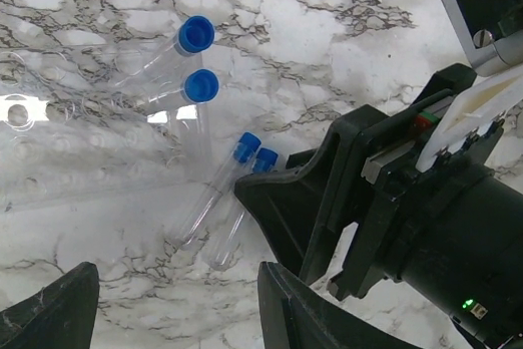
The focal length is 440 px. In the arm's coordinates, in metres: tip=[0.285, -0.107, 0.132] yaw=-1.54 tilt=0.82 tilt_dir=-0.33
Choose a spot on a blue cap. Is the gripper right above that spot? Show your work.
Blue cap: at (195, 36)
Going straight down, the gripper lands at: (115, 226)
Error right in the image ≈ 0.017 m
Error up in the image ≈ 0.088 m
Image right, in the arm's axes = (cos(yaw), sin(yaw)) = (cos(-1.54), sin(-1.54)) = (0.031, -1.000)
Image up, in the arm's axes = (-sin(yaw), cos(yaw)) = (1.000, 0.031)
Move = error right * image right + error up * image up = 0.017 * (0.031, -1.000) + 0.088 * (1.000, 0.031) = (0.089, -0.014) m
Target = tip + move = (0.285, -0.107) + (0.089, -0.014) = (0.374, -0.121) m
Length of the move = sqrt(0.089^2 + (-0.014)^2) = 0.090 m
Lined up (within 0.02 m)? 0.090 >= 0.02, so no
